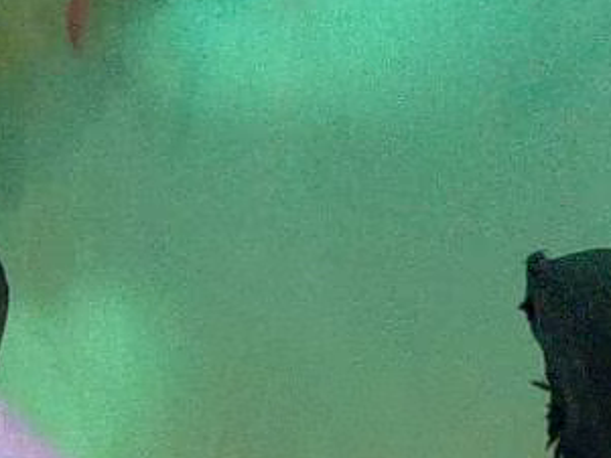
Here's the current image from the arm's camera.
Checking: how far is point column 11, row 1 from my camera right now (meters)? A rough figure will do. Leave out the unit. 0.30
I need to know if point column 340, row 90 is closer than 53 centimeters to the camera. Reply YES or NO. YES
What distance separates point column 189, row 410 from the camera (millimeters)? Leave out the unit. 308
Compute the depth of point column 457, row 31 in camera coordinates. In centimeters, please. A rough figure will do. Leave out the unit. 20
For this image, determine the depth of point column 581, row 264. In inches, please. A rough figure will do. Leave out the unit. 4
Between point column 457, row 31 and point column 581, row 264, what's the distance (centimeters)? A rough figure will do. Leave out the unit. 12
